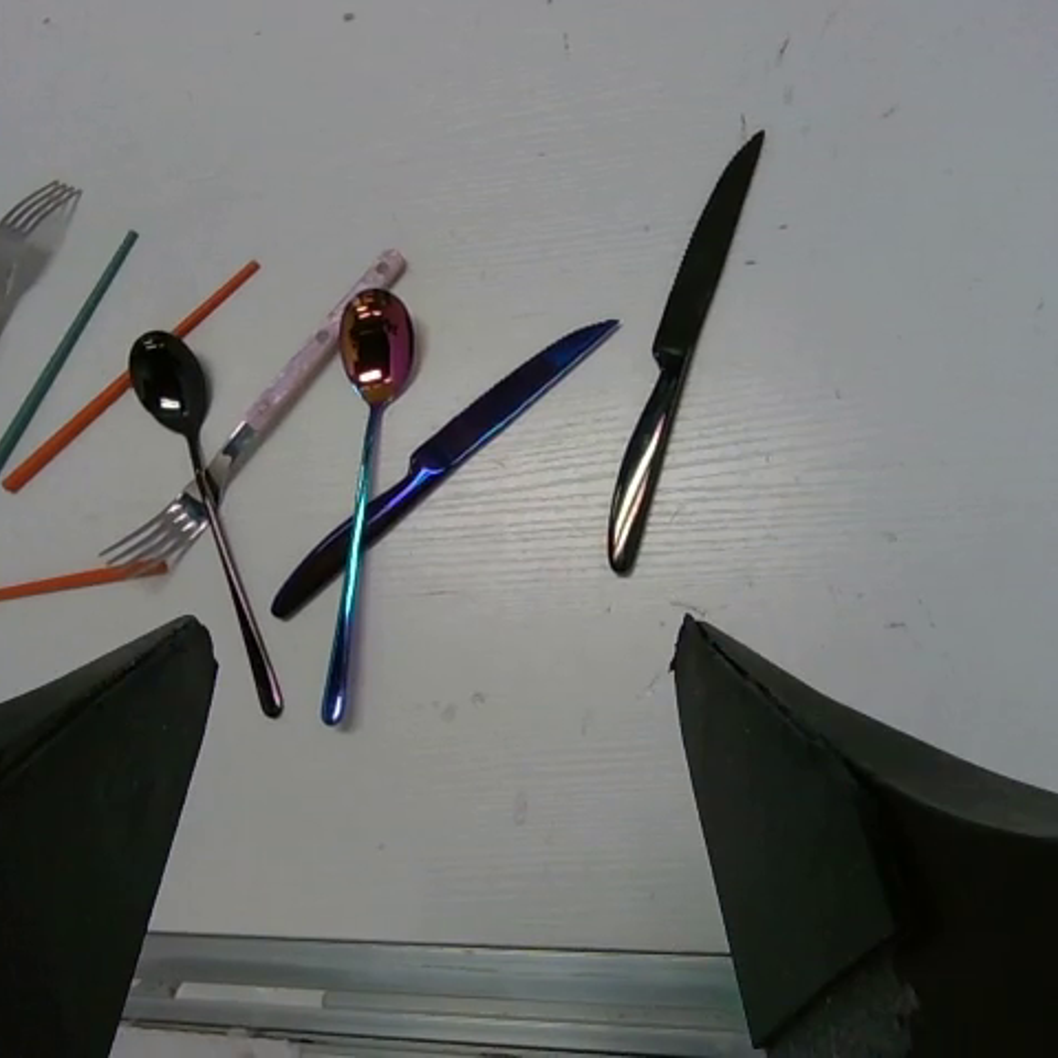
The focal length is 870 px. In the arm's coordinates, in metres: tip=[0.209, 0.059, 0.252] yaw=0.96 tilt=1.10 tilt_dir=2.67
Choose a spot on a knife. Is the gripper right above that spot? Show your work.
Knife: pixel (710, 241)
Where the gripper would land: (611, 682)
Offset right in the picture ≈ 0.051 m
Offset up in the picture ≈ 0.199 m
Picture right, in the arm's axes = (cos(yaw), sin(yaw)) = (cos(0.96), sin(0.96)) = (0.574, 0.819)
Picture up, in the arm's axes = (-sin(yaw), cos(yaw)) = (-0.819, 0.574)
Move = offset right · picture right + offset up · picture up = 0.051 · (0.574, 0.819) + 0.199 · (-0.819, 0.574) = (-0.134, 0.156) m
Target = tip + move = (0.209, 0.059) + (-0.134, 0.156) = (0.075, 0.215) m
Distance to move = √((-0.134)² + 0.156²) = 0.206 m
Lined up (within 0.02 m)? 0.206 ≥ 0.02, so no
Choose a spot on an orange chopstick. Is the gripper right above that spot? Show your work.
Orange chopstick: pixel (49, 450)
Where the gripper would land: (611, 682)
Offset right in the picture ≈ -0.304 m
Offset up in the picture ≈ 0.125 m
Picture right, in the arm's axes = (cos(yaw), sin(yaw)) = (cos(0.96), sin(0.96)) = (0.574, 0.819)
Picture up, in the arm's axes = (-sin(yaw), cos(yaw)) = (-0.819, 0.574)
Move = offset right · picture right + offset up · picture up = -0.304 · (0.574, 0.819) + 0.125 · (-0.819, 0.574) = (-0.277, -0.177) m
Target = tip + move = (0.209, 0.059) + (-0.277, -0.177) = (-0.068, -0.118) m
Distance to move = √((-0.277)² + (-0.177)²) = 0.329 m
Lined up (within 0.02 m)? 0.329 ≥ 0.02, so no
